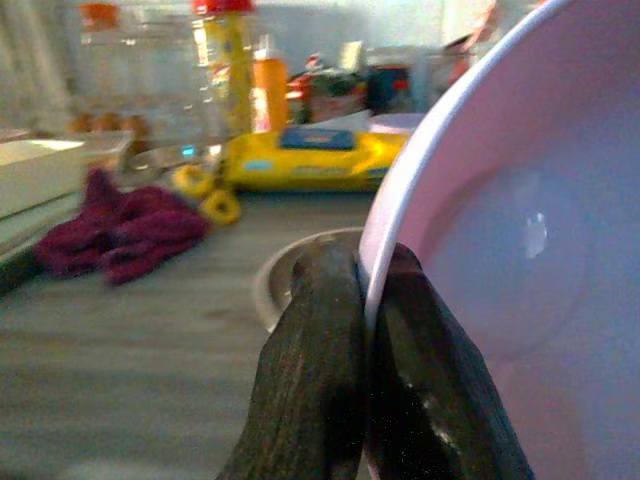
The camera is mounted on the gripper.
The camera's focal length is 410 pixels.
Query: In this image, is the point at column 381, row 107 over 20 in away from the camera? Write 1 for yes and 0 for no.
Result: 1
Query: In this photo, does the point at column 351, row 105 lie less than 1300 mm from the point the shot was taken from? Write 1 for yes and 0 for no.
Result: 1
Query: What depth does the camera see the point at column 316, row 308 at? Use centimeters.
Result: 6.4
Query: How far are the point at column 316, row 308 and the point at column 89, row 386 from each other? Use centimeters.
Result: 21.2
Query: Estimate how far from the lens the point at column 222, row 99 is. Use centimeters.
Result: 69.9
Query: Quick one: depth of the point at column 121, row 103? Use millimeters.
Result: 785
